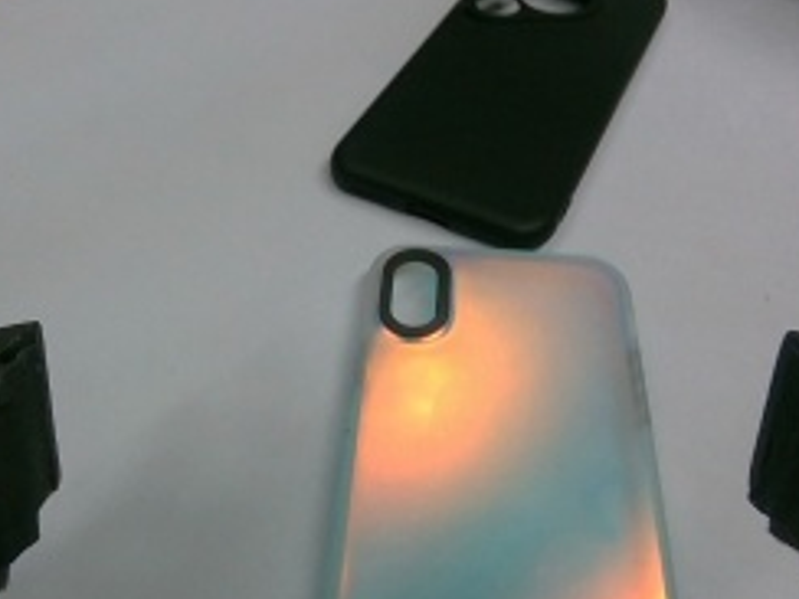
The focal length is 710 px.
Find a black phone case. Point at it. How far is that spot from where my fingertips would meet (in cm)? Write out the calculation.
Where the fingertips would meet: pixel (402, 369), depth: about 11.2 cm
Black phone case: pixel (466, 152), depth: about 23.4 cm
Ahead = object depth - fingertip depth = 23.4 - 11.2 = 12.2 cm
Right of the fingertips: about 3.3 cm
Down from the fingertips: about -6.4 cm
Total distance = sqrt(ahead^2 + right^2 + down^2) = sqrt(12.2^2 + 3.3^2 + (-6.4)^2) = 14.2 cm
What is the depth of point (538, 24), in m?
0.275
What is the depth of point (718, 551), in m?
0.165
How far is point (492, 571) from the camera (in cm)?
16.2
